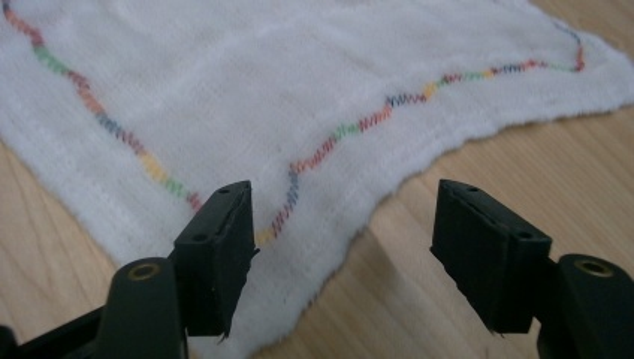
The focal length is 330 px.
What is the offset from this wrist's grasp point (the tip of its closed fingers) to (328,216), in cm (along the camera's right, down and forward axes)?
(-0.4, 0.7, 0.9)

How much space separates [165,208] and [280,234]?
41mm

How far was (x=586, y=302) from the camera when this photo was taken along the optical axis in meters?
0.053

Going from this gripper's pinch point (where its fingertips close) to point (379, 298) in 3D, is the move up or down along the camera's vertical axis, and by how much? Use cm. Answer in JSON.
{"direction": "down", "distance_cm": 3.5}

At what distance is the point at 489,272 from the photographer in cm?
7.1

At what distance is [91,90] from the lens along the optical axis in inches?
4.80

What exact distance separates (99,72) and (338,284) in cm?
12.1

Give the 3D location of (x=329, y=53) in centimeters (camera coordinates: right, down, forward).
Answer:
(0.6, -5.8, 15.0)

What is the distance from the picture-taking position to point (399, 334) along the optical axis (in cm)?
11.1

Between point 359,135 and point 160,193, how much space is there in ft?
0.262

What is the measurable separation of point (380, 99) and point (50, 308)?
14.0 cm

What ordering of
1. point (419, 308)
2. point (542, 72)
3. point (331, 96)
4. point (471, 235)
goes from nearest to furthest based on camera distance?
1. point (471, 235)
2. point (419, 308)
3. point (331, 96)
4. point (542, 72)

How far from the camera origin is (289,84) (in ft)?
0.456

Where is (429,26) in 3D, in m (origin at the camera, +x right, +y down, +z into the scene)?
(0.060, -0.081, 0.170)

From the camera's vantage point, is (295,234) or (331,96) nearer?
(295,234)

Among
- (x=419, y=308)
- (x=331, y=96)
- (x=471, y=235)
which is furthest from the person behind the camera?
(x=331, y=96)

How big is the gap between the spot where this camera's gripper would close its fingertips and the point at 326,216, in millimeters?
13

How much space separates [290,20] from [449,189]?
109 mm

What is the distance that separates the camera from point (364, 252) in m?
0.119

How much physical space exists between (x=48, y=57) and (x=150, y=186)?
6.7cm

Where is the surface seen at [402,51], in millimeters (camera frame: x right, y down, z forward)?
(43, -63, 160)

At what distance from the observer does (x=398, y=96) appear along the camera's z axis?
5.86 inches

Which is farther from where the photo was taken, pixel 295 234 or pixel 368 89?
pixel 368 89

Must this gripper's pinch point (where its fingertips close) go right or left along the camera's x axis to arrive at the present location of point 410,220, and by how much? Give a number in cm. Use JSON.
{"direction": "right", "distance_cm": 2.8}

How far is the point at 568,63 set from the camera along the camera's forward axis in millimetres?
180

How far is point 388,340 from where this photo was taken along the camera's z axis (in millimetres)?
109

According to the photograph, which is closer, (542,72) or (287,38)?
(287,38)
